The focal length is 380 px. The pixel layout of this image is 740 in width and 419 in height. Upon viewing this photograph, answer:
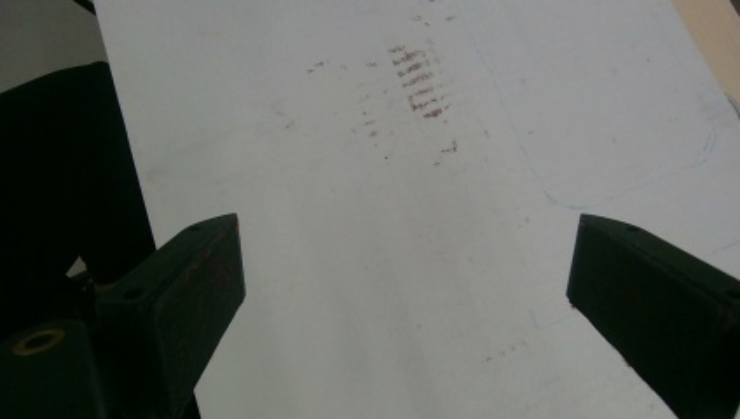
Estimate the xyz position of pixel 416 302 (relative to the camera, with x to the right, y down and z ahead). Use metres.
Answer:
(0.036, 0.071, 0.288)

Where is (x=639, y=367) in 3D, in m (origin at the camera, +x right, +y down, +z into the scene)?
(0.055, 0.033, 0.077)

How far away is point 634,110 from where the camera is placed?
0.336m

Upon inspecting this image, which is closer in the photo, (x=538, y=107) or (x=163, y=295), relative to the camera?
(x=163, y=295)

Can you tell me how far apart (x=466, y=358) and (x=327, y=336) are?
0.345 ft

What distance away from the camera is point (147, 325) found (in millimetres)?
59

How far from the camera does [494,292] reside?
29.4 centimetres

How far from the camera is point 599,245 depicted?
0.087m

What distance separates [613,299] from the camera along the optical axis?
0.083 meters

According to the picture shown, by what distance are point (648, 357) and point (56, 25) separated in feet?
4.708

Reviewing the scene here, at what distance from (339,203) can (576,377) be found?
22.4 centimetres

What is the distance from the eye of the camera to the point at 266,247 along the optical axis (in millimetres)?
289

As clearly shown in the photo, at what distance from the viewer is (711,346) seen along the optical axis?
0.062m

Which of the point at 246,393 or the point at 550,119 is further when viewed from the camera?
the point at 550,119

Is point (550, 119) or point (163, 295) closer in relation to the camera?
point (163, 295)

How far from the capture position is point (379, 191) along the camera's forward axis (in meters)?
0.303

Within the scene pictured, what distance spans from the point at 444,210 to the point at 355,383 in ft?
0.480
